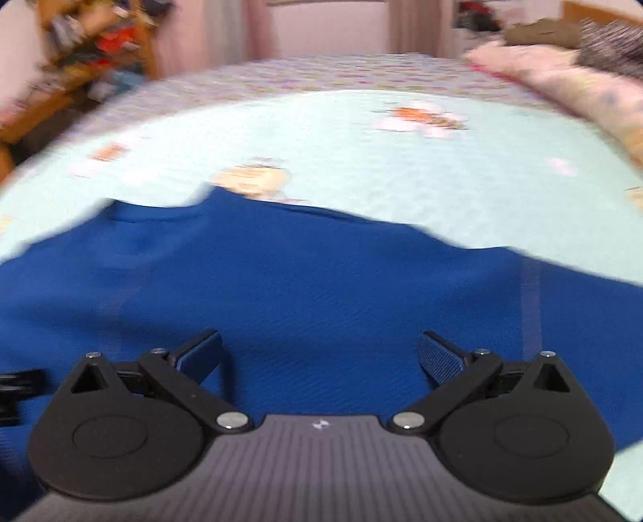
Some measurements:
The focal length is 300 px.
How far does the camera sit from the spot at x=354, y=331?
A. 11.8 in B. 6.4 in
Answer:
B. 6.4 in
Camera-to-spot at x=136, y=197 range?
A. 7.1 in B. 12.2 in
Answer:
B. 12.2 in
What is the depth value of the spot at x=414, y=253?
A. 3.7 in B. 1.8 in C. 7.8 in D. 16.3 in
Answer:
C. 7.8 in
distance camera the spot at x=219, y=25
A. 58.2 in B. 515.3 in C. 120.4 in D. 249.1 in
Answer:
A. 58.2 in
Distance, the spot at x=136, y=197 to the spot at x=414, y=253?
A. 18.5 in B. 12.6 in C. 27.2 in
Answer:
B. 12.6 in
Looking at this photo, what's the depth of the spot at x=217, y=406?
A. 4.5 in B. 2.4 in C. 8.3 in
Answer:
B. 2.4 in
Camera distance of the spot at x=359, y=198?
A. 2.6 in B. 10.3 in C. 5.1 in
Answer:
B. 10.3 in
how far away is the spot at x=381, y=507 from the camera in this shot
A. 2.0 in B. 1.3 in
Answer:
B. 1.3 in
